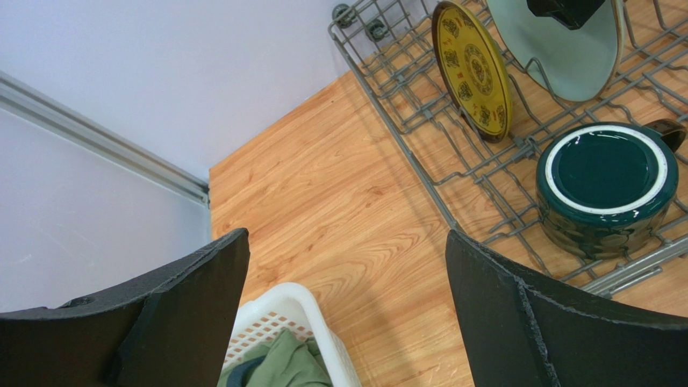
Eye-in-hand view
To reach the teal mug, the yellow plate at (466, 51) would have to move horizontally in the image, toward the right.
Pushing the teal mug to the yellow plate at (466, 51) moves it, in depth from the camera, farther
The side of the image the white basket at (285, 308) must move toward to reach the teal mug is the right.
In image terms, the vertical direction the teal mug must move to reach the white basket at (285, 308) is down.
